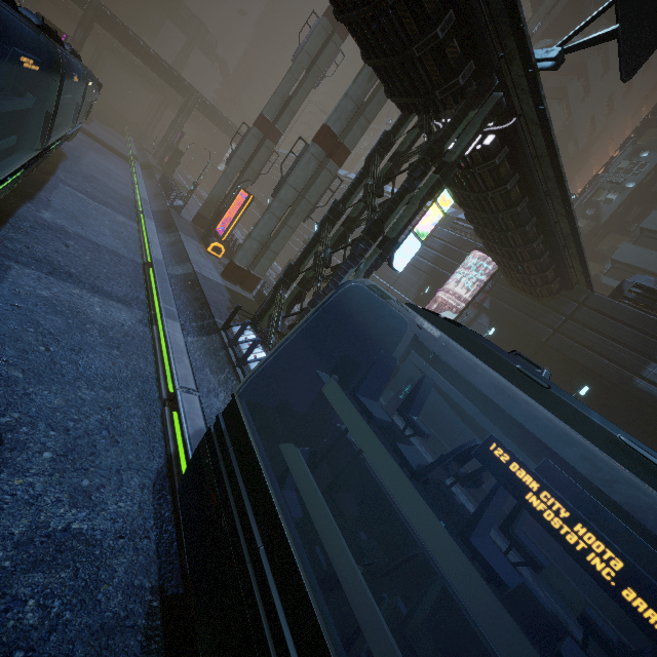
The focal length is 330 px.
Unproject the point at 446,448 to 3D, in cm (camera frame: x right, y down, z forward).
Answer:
(186, 189, 519)

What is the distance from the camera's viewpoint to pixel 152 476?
7.01 m

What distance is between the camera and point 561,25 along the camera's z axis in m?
36.8

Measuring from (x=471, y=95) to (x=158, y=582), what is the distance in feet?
46.3

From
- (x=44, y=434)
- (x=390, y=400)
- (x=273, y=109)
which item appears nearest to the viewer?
(x=44, y=434)

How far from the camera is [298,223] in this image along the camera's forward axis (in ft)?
64.4

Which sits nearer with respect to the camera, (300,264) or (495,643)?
(495,643)

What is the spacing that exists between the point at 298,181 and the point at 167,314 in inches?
426

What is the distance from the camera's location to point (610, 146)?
151 ft

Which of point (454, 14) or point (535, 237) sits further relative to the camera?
point (535, 237)

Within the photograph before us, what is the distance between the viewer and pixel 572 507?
232 centimetres

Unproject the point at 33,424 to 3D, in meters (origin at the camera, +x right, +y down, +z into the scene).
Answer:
(-5.66, 1.84, 6.30)

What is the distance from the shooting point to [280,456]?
601 centimetres

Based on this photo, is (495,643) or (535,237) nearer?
(495,643)

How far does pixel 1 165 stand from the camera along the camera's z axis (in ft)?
23.2

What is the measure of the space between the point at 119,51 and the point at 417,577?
98.2 m

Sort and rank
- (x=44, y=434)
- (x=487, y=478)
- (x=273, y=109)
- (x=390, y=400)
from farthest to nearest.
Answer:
(x=273, y=109)
(x=390, y=400)
(x=44, y=434)
(x=487, y=478)

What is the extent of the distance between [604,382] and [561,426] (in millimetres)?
2975

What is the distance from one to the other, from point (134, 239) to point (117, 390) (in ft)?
43.8

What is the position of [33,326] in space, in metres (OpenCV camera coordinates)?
(-7.50, -0.04, 8.34)

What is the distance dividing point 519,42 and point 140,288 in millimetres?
15139

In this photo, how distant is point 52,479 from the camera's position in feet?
18.8

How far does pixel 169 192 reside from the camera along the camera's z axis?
30344 millimetres
